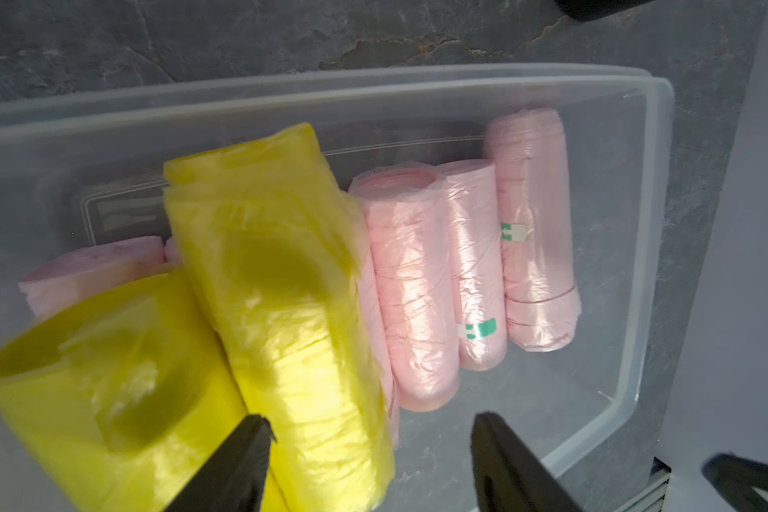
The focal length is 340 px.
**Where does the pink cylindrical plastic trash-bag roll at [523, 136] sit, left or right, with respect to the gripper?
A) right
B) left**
A

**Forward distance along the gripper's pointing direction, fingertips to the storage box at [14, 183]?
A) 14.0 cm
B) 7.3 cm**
B

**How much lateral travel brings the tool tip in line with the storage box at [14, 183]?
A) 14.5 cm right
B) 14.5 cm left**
B

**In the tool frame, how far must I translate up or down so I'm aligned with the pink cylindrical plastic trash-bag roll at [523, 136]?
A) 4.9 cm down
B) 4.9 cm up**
B

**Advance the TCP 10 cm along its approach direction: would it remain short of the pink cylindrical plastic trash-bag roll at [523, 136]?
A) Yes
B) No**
A

